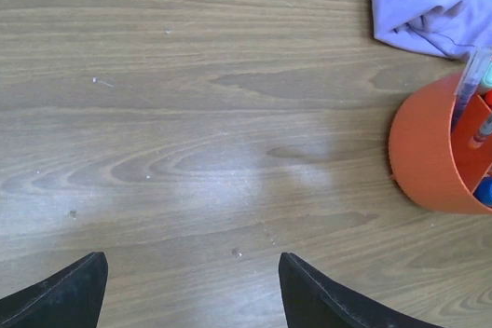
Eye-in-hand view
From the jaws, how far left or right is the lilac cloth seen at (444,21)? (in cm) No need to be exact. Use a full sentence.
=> In the left-right direction, the lilac cloth seen at (444,21) is displaced from the claw by 27 centimetres right.
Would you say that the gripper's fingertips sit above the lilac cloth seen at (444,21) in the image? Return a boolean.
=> False.
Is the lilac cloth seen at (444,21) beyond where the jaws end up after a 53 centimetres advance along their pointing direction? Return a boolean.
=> False
